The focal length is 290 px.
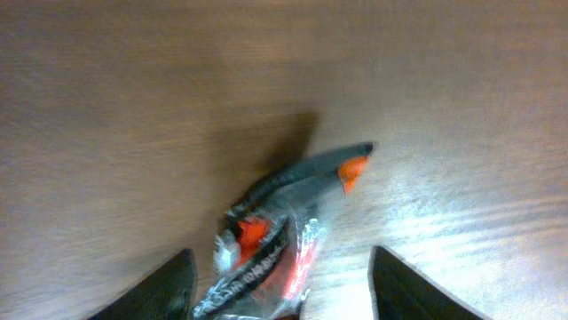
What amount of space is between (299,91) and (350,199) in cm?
7.0

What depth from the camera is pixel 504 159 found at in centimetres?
19.2

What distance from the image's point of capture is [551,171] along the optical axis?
0.205 metres

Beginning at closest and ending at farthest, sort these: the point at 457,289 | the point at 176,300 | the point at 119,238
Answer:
the point at 176,300
the point at 119,238
the point at 457,289

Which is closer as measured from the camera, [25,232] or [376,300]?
[376,300]

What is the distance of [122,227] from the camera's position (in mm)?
142

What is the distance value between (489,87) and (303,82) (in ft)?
0.392

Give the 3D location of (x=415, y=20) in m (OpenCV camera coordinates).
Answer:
(0.071, -0.075, 0.154)

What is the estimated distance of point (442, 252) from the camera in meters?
0.197

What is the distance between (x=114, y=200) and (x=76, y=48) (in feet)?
0.226

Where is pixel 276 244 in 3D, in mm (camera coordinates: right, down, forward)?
(-4, 39, 132)

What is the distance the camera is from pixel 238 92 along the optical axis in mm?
141

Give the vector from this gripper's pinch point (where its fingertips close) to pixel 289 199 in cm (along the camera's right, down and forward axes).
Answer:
(0.3, -1.7, 3.1)

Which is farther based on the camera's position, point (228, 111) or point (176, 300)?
point (228, 111)

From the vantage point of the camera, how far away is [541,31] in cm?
17.5

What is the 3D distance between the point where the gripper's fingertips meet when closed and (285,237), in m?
0.035

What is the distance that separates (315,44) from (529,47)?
5.49 inches

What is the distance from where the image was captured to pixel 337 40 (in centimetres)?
14.6

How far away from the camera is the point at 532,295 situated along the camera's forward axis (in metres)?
0.231

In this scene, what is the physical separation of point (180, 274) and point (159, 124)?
0.079 meters

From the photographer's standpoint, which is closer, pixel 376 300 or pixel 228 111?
pixel 376 300

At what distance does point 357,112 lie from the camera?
0.158m

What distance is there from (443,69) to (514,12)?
0.056 m

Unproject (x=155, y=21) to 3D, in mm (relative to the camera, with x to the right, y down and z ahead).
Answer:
(-56, -61, 125)

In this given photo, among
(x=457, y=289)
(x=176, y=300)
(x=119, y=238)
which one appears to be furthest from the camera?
(x=457, y=289)

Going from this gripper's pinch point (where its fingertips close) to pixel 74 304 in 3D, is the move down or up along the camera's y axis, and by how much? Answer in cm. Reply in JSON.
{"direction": "down", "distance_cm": 3.9}

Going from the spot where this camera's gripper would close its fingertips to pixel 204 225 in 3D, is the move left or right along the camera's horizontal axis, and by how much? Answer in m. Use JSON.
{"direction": "left", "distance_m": 0.041}
